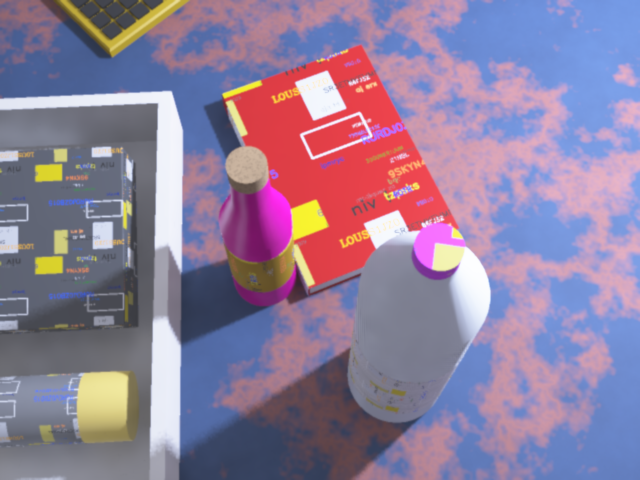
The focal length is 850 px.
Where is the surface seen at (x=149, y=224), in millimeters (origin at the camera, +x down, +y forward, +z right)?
(-15, 840, -168)

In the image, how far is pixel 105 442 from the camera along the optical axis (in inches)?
29.83

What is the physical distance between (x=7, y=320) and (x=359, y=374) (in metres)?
0.309

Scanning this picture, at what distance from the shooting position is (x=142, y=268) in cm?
82.2

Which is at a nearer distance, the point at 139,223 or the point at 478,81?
the point at 139,223

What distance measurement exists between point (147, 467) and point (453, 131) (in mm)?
448

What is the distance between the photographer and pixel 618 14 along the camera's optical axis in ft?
3.094

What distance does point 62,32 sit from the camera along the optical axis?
3.058ft

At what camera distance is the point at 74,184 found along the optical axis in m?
0.756

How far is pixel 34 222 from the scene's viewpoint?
75.1cm

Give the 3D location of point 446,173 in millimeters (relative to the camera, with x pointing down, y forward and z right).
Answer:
(-68, 866, 129)

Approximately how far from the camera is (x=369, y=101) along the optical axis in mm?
873

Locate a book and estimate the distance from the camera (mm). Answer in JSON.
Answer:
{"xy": [337, 163], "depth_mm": 846}

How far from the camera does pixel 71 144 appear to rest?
0.874 meters

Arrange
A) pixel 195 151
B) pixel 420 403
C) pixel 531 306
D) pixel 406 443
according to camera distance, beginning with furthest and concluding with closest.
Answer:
pixel 195 151 > pixel 531 306 > pixel 406 443 > pixel 420 403

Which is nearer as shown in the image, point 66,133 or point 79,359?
point 79,359

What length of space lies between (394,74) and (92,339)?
415 mm

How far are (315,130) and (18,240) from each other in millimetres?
305
